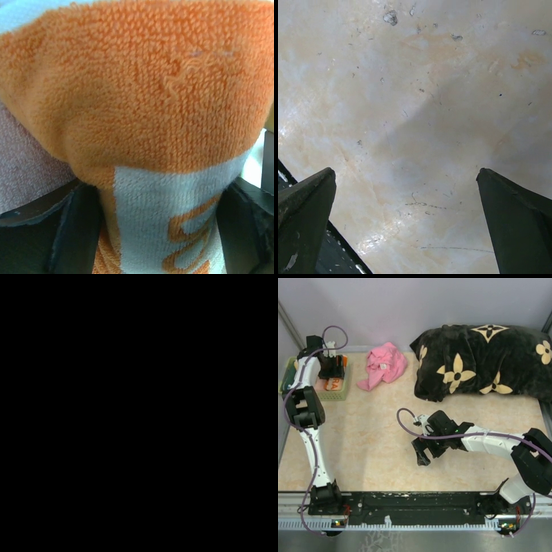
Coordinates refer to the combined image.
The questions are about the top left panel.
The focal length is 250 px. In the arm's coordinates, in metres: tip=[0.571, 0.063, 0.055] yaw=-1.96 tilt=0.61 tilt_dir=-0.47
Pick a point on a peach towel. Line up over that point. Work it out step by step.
Peach towel: pixel (141, 103)
Spot straight below the gripper: (159, 169)
Offset right in the picture ~ -0.009 m
Offset up in the picture ~ 0.049 m
Picture right, in the arm's axes = (cos(yaw), sin(yaw)) = (cos(-1.96), sin(-1.96)) = (-0.379, -0.925)
Picture up, in the arm's axes = (-sin(yaw), cos(yaw)) = (0.925, -0.379)
Move = offset right * picture right + offset up * picture up = -0.009 * (-0.379, -0.925) + 0.049 * (0.925, -0.379) = (0.049, -0.010) m
Goal = tip + move = (0.571, 0.063) + (0.049, -0.010) = (0.620, 0.053) m
Length of the move = sqrt(0.049**2 + (-0.010)**2) = 0.050 m
Lined up to begin with (within 0.02 m)? 0.050 >= 0.02, so no
